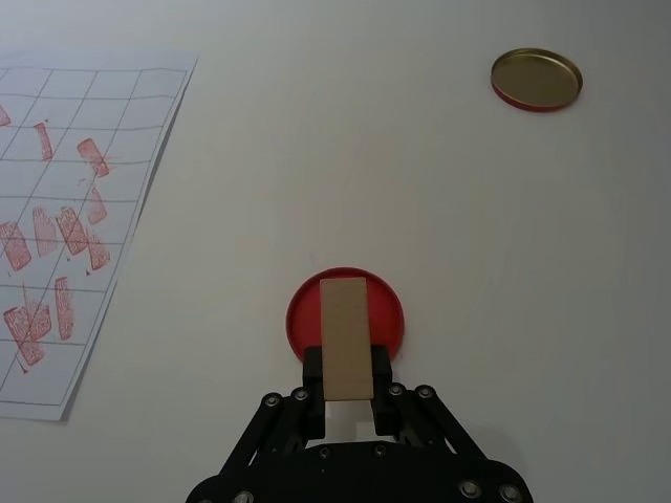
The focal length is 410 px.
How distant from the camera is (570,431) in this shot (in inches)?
7.68

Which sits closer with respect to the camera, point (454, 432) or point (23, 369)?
point (454, 432)

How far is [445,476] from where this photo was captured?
101 millimetres

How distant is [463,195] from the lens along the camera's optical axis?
0.26 metres

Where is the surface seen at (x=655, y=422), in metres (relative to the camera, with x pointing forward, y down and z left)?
(0.195, 0.082, -0.155)

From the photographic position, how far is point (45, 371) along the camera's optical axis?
0.740 feet

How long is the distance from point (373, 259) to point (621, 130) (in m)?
0.19

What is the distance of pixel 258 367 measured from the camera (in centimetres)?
21.7

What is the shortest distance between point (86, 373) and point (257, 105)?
0.21 m

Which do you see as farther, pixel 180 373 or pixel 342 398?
pixel 180 373

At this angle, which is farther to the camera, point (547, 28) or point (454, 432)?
point (547, 28)

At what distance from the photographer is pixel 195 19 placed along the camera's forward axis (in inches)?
13.62

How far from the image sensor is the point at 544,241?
24.1 cm

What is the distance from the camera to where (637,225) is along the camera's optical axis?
9.54 inches

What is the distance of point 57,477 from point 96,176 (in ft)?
0.61

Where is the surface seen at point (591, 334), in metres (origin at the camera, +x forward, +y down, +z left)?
(0.216, 0.044, -0.137)

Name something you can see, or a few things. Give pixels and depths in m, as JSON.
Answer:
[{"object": "white bench", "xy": [419, 188], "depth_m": 0.263}, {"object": "stamp", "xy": [345, 339], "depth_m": 0.157}, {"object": "red dish", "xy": [303, 315], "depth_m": 0.221}, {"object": "gold lid", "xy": [536, 79], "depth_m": 0.294}]

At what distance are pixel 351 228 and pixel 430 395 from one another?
0.415 feet
